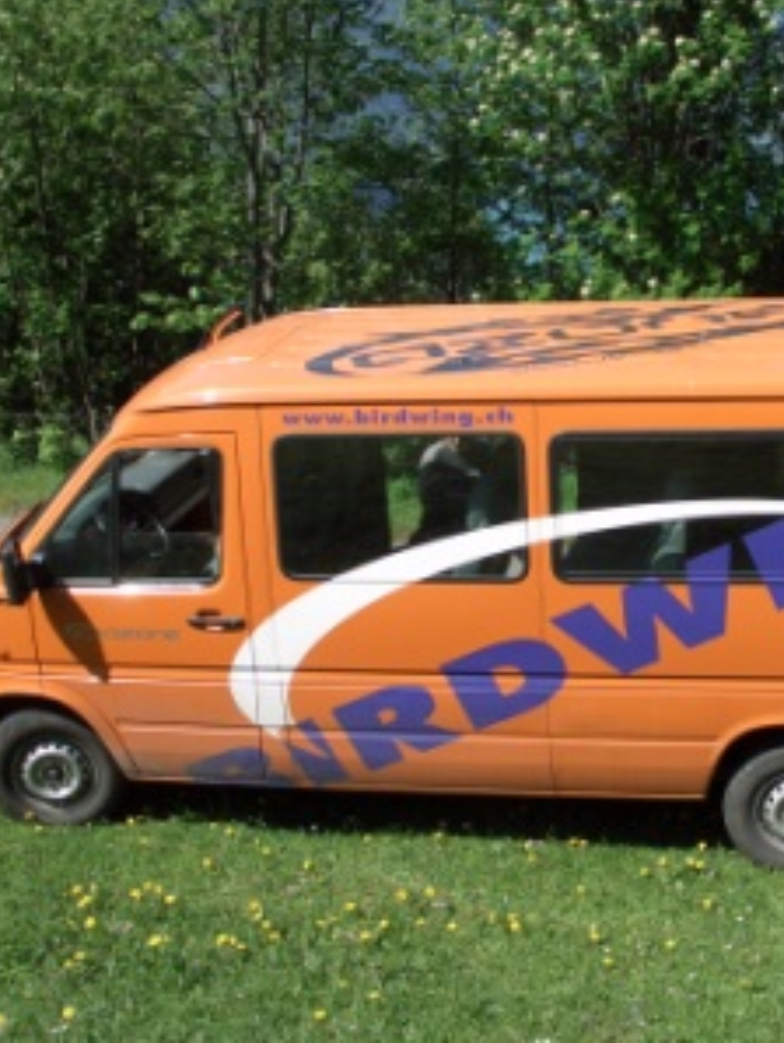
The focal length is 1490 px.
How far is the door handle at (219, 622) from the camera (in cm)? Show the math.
Endpoints: (187, 621), (245, 621)
True size ≈ 26.0 cm
Apparent size = 245 - 187 = 58 px
Distance = focal length * true size / apparent size = 1490 * 26.0 / 58 = 667.9 cm
